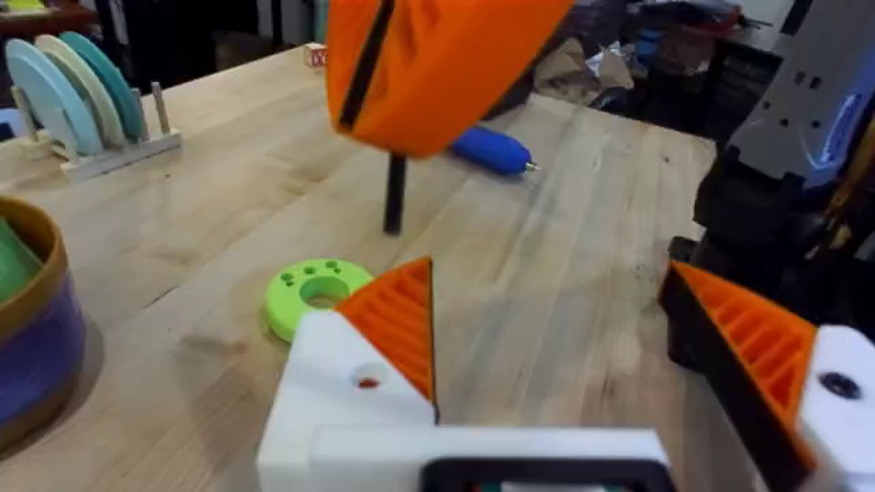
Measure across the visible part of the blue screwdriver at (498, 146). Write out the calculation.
Real size ≈ 4.5 cm
Edge pixels: (489, 168), (504, 134)
Size in pixels = √((504 - 489)² + (168 - 134)²) = 37 px
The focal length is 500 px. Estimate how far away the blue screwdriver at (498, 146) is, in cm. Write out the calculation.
Depth = focal length × real size / size in pixels = 500 × 4.5 / 37 = 60.8 cm
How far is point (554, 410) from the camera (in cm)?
35.1
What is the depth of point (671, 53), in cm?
183.6
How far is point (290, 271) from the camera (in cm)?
40.2
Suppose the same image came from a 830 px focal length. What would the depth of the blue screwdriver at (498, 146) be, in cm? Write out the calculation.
Depth = focal length × real size / size in pixels = 830 × 4.5 / 37 = 100.9 cm
